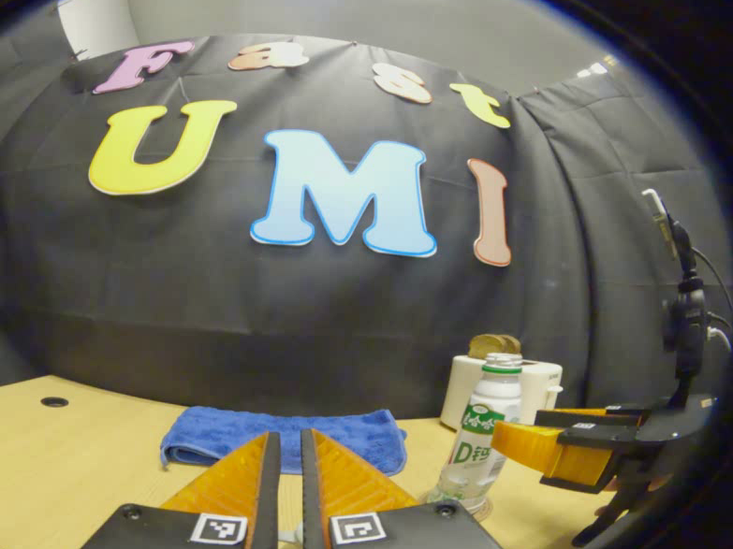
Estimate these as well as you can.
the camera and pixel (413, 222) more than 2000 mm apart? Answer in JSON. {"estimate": false}
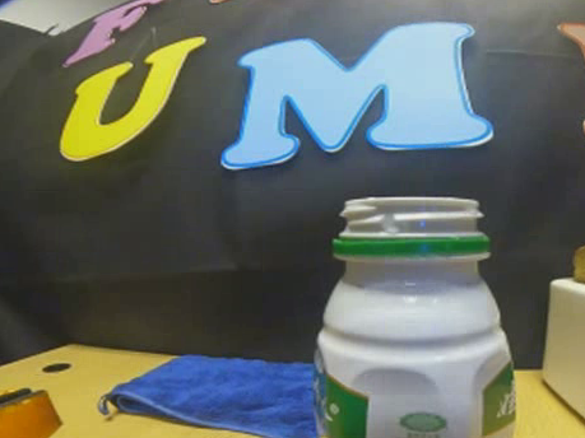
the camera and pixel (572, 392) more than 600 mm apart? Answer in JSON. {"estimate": false}
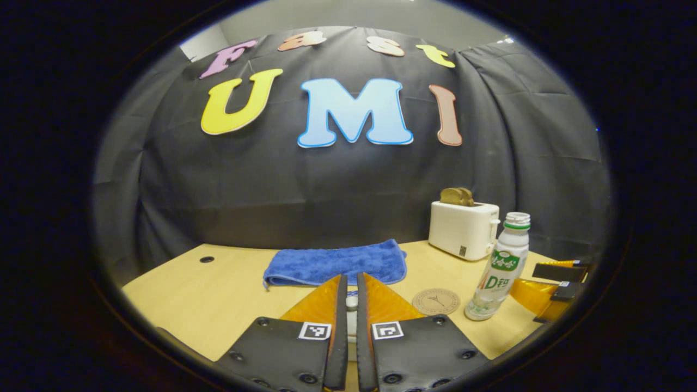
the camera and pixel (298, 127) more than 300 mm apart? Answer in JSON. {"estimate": true}
